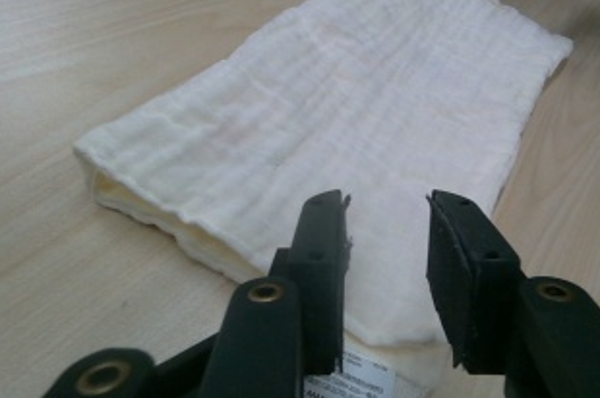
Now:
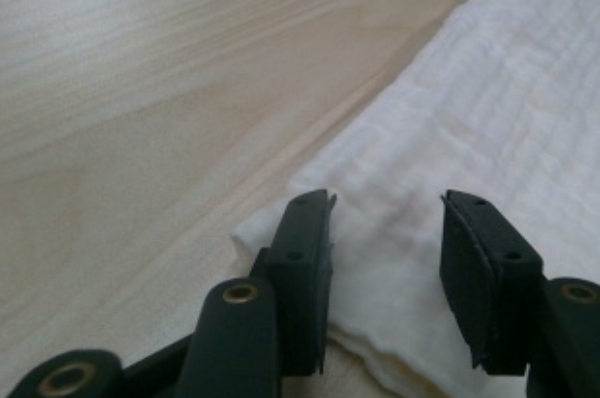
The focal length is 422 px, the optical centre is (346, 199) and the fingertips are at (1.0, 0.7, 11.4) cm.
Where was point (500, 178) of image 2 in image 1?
[301, 118]
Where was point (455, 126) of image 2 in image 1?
[266, 80]
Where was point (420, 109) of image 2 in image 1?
[238, 68]
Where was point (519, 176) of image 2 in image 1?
[320, 119]
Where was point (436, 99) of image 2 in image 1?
[250, 61]
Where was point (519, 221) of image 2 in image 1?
[315, 152]
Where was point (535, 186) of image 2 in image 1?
[333, 128]
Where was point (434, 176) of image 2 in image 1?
[247, 113]
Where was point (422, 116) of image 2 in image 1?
[239, 72]
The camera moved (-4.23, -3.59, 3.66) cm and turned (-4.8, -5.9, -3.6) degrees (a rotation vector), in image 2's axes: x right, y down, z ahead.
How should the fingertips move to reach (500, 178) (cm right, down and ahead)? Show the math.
Match in image 1: (301, 118)
Lens distortion: small
Without the rotation = (301, 118) rotated by (4.8, 5.9, 3.6) degrees = (351, 80)
Disparity in x = 351 - 500 = -149 px
Pixels from centre = 351 - 346 = 5 px
Depth = (focal length × move right - pixels from centre × move ahead) / disparity = (422 × (-4.23) - 5 × 3.66) / (-149) = (-1785.06 - 18.3) / (-149) = -1803.36 / (-149) = 12.1 cm
Right of the camera = (x - centre x) × depth / focal length = (500 - 346) × 12.1 / 422 = 4.4 cm
Down from the camera = (y - centre y) × depth / focal length = (178 - 199) × 12.1 / 422 = -0.6 cm
From the fingertips = (right, down, depth) - fingertips = (4.4, -0.6, 12.1) - (1.0, 0.7, 11.4) = (3.4, -1.3, 0.7) cm
Between the fingers? maybe
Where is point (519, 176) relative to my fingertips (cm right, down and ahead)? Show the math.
Match in image 1: (320, 119)
Lens distortion: small
Without the rotation = (320, 119) rotated by (4.8, 5.9, 3.6) degrees = (370, 82)
Disparity in x = 370 - 519 = -149 px
Pixels from centre = 370 - 346 = 24 px
Depth = (focal length × move right - pixels from centre × move ahead) / disparity = (422 × (-4.23) - 24 × 3.66) / (-149) = (-1785.06 - 87.84) / (-149) = -1872.9 / (-149) = 12.6 cm
Right of the camera = (x - centre x) × depth / focal length = (519 - 346) × 12.6 / 422 = 5.2 cm
Down from the camera = (y - centre y) × depth / focal length = (176 - 199) × 12.6 / 422 = -0.7 cm
From the fingertips = (right, down, depth) - fingertips = (5.2, -0.7, 12.6) - (1.0, 0.7, 11.4) = (4.2, -1.4, 1.2) cm
Between the fingers? no
